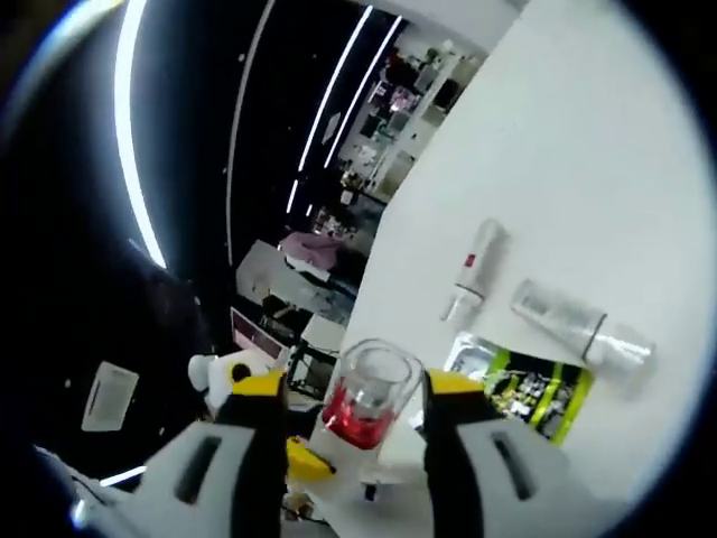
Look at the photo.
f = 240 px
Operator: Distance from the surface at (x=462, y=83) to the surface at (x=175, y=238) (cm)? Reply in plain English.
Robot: As the crow flies, the surface at (x=175, y=238) to the surface at (x=462, y=83) is 428cm.
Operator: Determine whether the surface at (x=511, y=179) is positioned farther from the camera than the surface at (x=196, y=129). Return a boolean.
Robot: false
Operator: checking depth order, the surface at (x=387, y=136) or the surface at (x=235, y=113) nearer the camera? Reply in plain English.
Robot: Measured from the camera, the closer of the surface at (x=387, y=136) and the surface at (x=235, y=113) is the surface at (x=235, y=113).
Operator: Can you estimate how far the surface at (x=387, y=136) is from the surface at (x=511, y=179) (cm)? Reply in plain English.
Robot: A straight line from the surface at (x=511, y=179) to the surface at (x=387, y=136) would be 505cm long.
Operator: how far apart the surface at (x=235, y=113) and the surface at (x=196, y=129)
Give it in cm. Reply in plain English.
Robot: A string stretched from the surface at (x=235, y=113) to the surface at (x=196, y=129) would measure 60cm.
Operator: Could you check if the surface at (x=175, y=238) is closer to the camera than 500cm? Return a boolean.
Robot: true
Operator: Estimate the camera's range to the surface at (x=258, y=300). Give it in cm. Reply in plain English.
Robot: The depth of the surface at (x=258, y=300) is 455cm.
